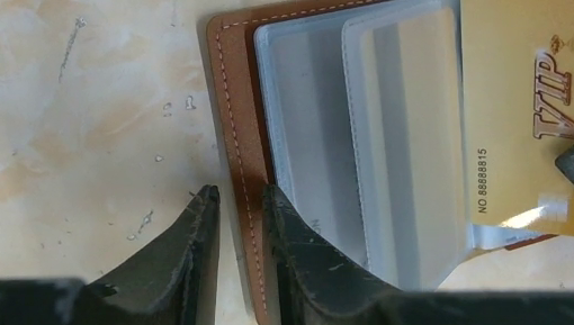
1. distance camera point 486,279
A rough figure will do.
Around 20 centimeters.
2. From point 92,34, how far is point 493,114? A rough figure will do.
Around 13 centimeters.
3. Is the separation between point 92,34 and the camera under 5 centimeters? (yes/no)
No.
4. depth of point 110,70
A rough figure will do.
Around 13 centimeters.
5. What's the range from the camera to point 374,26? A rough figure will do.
Around 15 centimeters.
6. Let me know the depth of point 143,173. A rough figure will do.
Around 14 centimeters.
